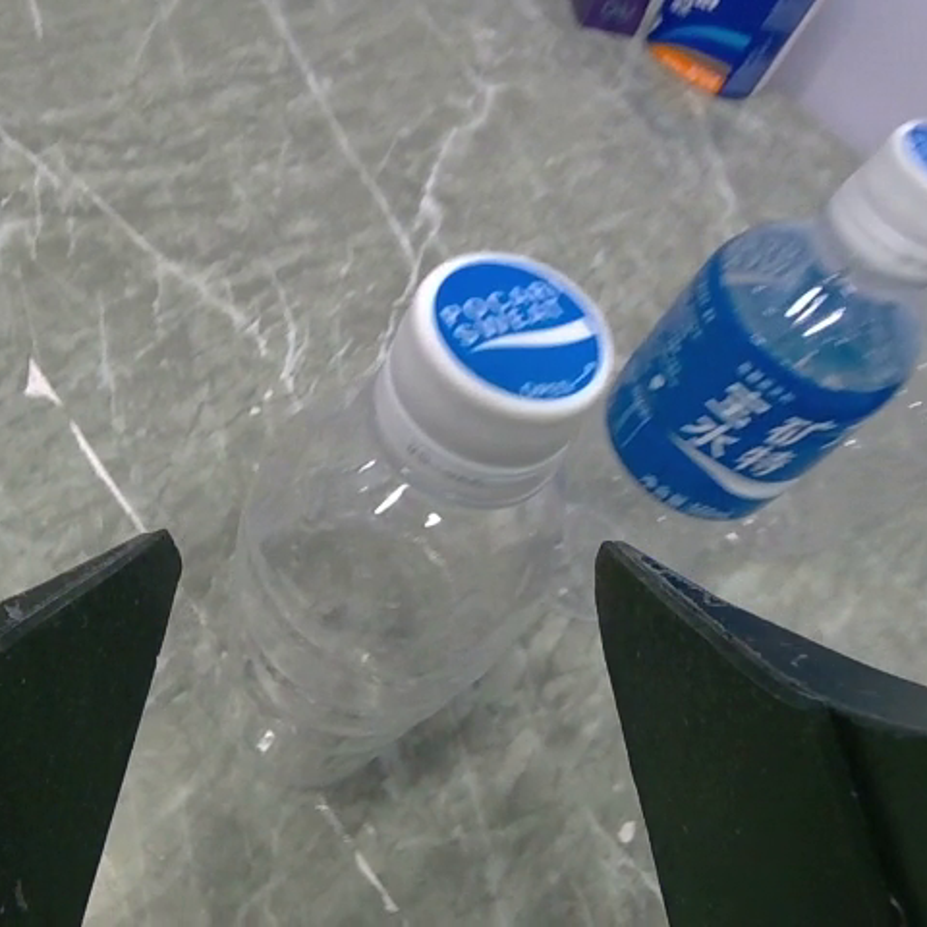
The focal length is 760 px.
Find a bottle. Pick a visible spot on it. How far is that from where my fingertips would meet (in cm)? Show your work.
Where the fingertips would meet: at (380, 558), depth ≈ 14.9 cm
Bottle: at (792, 337), depth ≈ 18.7 cm
Forward = object depth - fingertip depth = 18.7 - 14.9 = 3.8 cm
Right of the fingertips ≈ 10.1 cm
Down from the fingertips ≈ -5.0 cm
Distance = √(forward² + right² + down²) = √(3.8² + 10.1² + (-5.0)²) = 11.9 cm
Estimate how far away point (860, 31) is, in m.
0.58
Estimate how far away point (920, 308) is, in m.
0.19
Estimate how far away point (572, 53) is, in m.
0.56
